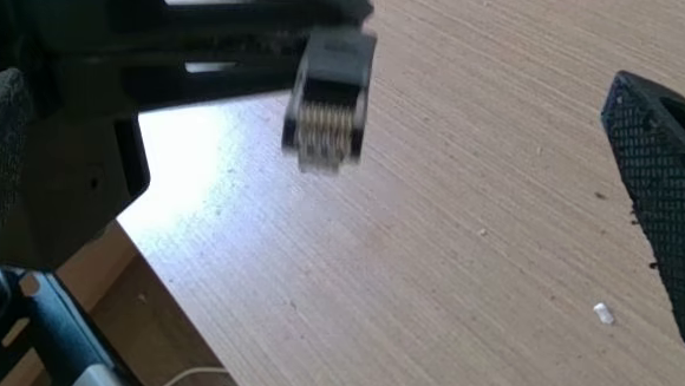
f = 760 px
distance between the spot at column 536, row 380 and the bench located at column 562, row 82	17.3 centimeters.
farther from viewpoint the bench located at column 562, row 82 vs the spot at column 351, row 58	The bench located at column 562, row 82.
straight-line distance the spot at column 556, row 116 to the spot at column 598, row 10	7.2 centimeters.
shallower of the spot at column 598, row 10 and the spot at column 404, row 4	The spot at column 598, row 10.
